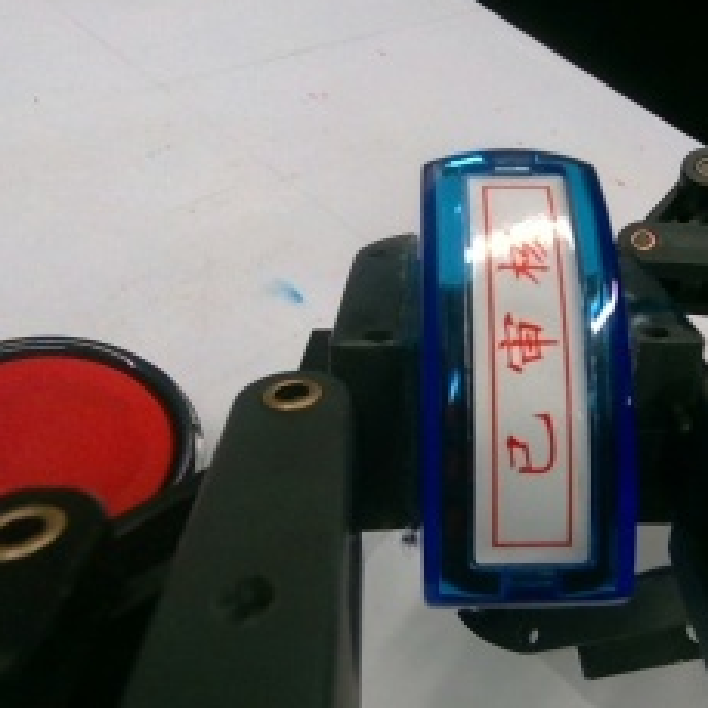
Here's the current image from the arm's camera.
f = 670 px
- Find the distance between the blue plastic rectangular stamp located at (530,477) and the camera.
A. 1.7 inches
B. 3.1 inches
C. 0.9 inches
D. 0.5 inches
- B
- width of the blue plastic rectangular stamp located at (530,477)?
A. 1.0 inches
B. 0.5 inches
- A
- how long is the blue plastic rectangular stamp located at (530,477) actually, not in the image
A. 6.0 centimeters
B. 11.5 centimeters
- A
